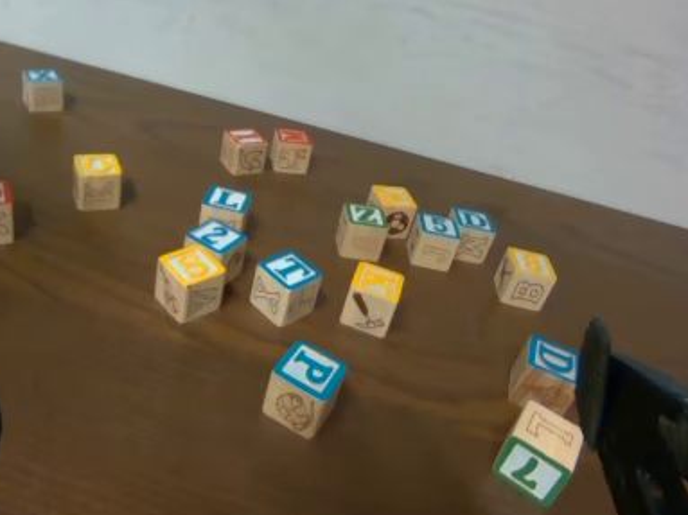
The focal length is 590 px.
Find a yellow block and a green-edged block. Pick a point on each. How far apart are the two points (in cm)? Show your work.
Yellow block: pixel (378, 282), depth ≈ 36.1 cm
Green-edged block: pixel (525, 467), depth ≈ 28.5 cm
Offset in the image plane ≈ 10.1 cm
Depth offset = 36.1 - 28.5 = 7.6 cm
Distance = √(offset in the image plane² + depth offset²) = √(10.1² + 7.6²) = 12.6 cm
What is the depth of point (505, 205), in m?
0.56
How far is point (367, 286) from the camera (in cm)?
35.8
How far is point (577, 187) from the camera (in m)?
0.60
